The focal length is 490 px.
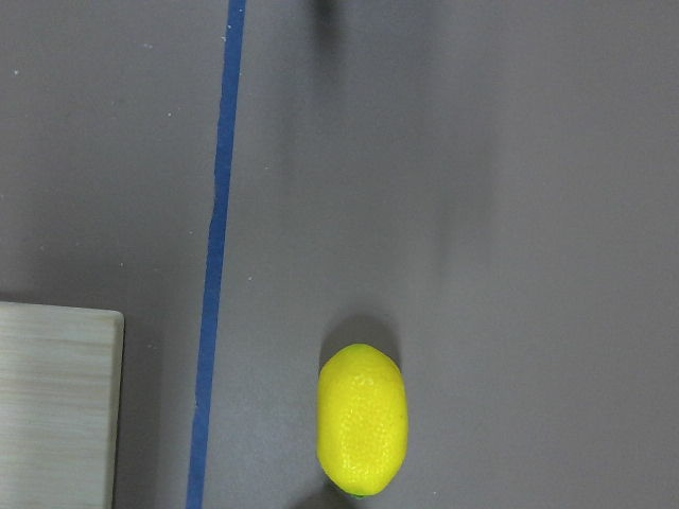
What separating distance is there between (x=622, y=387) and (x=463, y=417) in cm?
10.9

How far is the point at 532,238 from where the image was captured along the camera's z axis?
0.315m

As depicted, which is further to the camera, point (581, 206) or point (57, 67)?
point (581, 206)

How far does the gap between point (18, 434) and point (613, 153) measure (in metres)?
0.404

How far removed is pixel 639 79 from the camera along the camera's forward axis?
31.5 cm

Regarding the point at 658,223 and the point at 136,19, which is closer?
the point at 136,19

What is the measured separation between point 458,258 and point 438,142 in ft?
0.243

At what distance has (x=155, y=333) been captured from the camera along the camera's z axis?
301 millimetres

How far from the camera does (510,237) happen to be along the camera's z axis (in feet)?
1.031

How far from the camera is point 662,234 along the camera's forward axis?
1.057 feet

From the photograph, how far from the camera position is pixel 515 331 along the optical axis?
318 millimetres

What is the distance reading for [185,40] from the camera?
29.4 cm

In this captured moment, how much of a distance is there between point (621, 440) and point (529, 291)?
121mm

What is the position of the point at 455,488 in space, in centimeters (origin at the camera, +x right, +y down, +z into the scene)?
(7.5, 15.4, 31.9)

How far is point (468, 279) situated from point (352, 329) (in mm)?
80

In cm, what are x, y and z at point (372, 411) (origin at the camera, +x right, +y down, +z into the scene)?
(1.8, 8.7, 26.9)

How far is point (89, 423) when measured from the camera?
0.948 feet

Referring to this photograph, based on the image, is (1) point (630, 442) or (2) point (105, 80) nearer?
(2) point (105, 80)

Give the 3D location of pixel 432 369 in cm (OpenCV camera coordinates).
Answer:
(5.9, 7.5, 31.5)

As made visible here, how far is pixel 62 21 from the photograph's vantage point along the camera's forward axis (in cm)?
28.8

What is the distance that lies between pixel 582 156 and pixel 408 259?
0.131m
